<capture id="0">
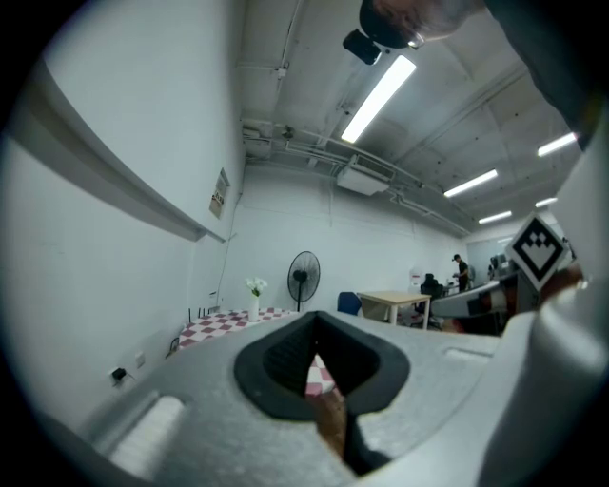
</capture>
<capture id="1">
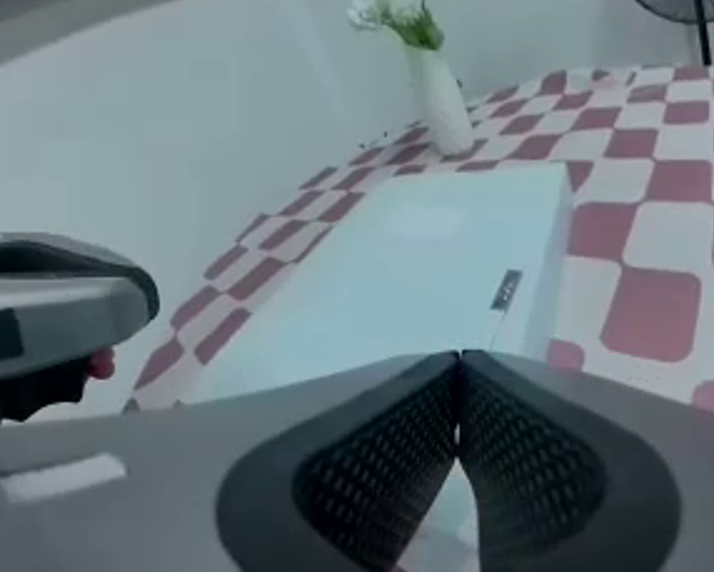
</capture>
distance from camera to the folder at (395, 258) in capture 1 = 33 cm
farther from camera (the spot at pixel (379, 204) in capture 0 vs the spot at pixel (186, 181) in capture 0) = the spot at pixel (379, 204) in capture 0
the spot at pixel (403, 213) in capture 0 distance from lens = 337 cm
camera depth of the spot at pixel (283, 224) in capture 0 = 244 cm
